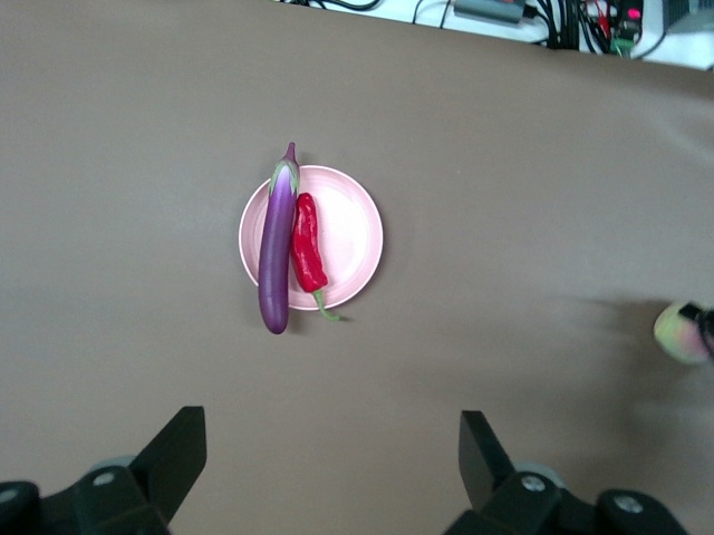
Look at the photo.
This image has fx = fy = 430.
1. gripper axis vs the red chili pepper located at <304, 247>: inside 40 mm?
no
2. what move, relative to the hand itself, reaches the purple eggplant located at <283, 188>
Answer in a sentence.
The purple eggplant located at <283, 188> is 88 mm to the left, 134 mm up and 402 mm forward.
3. Given the gripper's current pointing direction, how far ahead of the fingertips is the red chili pepper located at <304, 247>? Tell me briefly.
Roughly 418 mm ahead of the tips.
